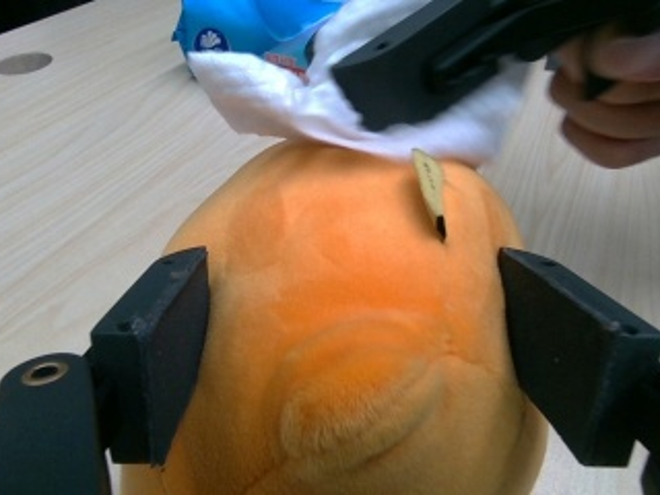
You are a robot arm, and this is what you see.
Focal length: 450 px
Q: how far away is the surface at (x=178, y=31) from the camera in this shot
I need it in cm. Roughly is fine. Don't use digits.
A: Thirty-five centimetres
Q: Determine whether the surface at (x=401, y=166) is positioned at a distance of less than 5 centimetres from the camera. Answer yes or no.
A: No
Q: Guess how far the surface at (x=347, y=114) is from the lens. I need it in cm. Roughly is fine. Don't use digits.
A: Ten centimetres
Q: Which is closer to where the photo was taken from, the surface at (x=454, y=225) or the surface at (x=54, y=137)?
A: The surface at (x=454, y=225)
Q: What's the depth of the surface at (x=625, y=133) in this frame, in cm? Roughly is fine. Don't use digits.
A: Sixteen centimetres
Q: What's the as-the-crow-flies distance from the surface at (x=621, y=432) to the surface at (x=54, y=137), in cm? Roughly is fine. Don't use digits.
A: Thirty-five centimetres
